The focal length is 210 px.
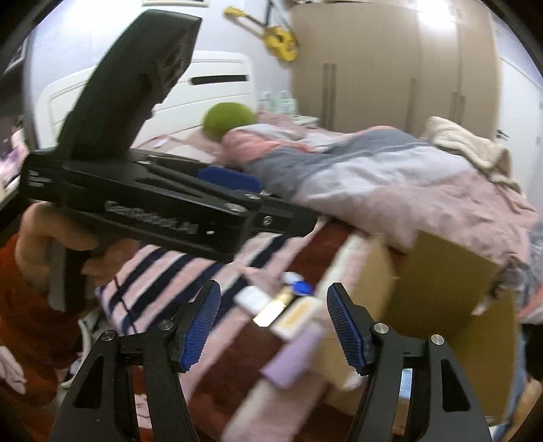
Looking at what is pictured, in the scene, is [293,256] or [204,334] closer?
[204,334]

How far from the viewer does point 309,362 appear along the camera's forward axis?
22.5cm

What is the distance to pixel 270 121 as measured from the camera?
2.794ft

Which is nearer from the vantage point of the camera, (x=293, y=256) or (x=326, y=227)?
(x=293, y=256)

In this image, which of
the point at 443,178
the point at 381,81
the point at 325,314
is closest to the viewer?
the point at 325,314

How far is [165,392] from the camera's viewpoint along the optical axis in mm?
42

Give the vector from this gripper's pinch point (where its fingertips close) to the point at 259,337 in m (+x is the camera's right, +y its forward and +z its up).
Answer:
(-0.018, 0.154, -0.119)

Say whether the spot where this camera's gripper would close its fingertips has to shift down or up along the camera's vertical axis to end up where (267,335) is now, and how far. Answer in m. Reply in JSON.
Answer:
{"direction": "down", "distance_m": 0.116}

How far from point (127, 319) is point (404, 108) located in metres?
2.192

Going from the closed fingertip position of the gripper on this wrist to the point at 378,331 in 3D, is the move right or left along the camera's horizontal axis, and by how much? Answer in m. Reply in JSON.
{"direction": "right", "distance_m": 0.042}

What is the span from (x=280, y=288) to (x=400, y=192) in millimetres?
328

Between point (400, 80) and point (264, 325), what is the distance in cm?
206.5

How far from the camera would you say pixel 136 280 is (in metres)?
0.364

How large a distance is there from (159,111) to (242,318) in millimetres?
1071

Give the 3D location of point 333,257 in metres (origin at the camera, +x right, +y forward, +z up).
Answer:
(0.122, 0.396, -0.050)

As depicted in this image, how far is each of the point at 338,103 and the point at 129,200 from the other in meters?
2.168

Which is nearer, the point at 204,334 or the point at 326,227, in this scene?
the point at 204,334

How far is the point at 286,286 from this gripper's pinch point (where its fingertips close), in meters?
0.216

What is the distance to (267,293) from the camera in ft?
1.087

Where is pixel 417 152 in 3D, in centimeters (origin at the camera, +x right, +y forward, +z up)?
(42.8, 46.8, 23.3)

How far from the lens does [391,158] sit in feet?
1.560

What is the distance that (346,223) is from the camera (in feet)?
1.604

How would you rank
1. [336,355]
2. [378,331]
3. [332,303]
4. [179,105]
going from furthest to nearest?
[179,105] > [336,355] > [332,303] > [378,331]

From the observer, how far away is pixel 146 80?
0.065 meters

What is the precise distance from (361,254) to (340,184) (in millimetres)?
168

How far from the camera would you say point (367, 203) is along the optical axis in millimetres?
413

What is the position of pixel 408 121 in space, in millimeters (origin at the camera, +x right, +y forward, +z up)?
(1237, 1380, 995)
